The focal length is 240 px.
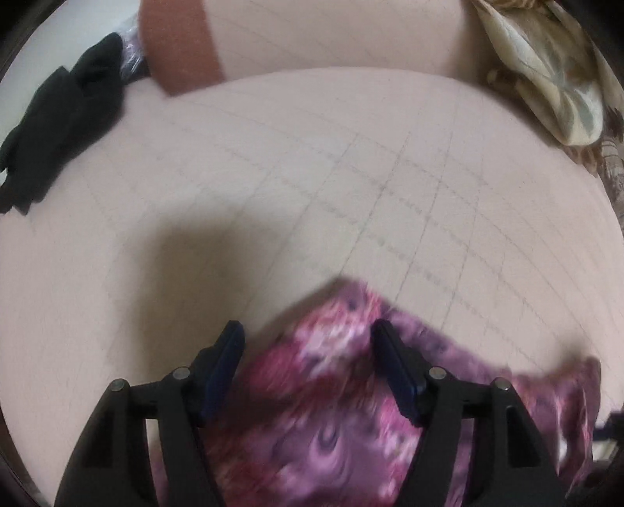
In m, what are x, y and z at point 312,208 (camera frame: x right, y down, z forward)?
(0.001, -0.036, 0.161)

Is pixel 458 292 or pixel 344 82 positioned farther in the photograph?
pixel 344 82

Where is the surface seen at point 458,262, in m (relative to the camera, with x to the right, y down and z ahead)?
(0.106, 0.001, 0.148)

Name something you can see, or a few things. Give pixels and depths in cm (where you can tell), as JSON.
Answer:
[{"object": "cream patterned pillow", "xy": [553, 78]}, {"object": "long bolster", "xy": [312, 35]}, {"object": "garment", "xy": [332, 390]}, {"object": "bed", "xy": [312, 175], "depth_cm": 17.1}]

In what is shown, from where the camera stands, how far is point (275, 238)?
15.3 centimetres

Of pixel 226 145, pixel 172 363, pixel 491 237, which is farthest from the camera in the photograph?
pixel 226 145

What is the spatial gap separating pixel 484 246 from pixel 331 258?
12.4 centimetres

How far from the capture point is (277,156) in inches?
6.98

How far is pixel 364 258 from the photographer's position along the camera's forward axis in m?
0.149

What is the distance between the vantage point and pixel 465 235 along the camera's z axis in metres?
0.155

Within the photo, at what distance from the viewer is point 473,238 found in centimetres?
15.4

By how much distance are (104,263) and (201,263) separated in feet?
0.329

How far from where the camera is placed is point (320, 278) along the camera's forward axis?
144 millimetres

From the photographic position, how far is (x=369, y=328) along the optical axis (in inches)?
4.81

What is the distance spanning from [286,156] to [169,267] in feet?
0.400

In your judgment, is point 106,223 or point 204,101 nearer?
point 106,223

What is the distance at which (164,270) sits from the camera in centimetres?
14.5

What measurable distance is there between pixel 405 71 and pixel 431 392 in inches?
13.13
